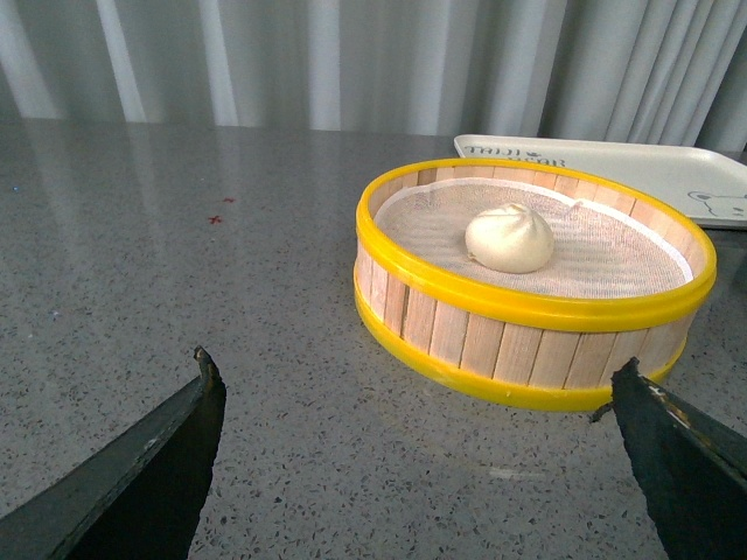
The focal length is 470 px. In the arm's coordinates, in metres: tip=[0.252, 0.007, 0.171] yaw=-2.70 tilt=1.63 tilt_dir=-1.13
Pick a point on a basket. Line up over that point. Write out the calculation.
Basket: pixel (526, 340)
Going straight down, the gripper lands: below the image
Error right in the image ≈ 0.066 m
Error up in the image ≈ 0.104 m
Image right, in the arm's axes = (cos(yaw), sin(yaw)) = (cos(-2.70), sin(-2.70)) = (-0.904, -0.427)
Image up, in the arm's axes = (-sin(yaw), cos(yaw)) = (0.427, -0.904)
Move = error right * image right + error up * image up = 0.066 * (-0.904, -0.427) + 0.104 * (0.427, -0.904) = (-0.015, -0.122) m
Target = tip + move = (0.252, 0.007) + (-0.015, -0.122) = (0.237, -0.115) m
Length of the move = sqrt((-0.015)^2 + (-0.122)^2) = 0.123 m
Lined up already (within 0.02 m)? 0.123 >= 0.02, so no
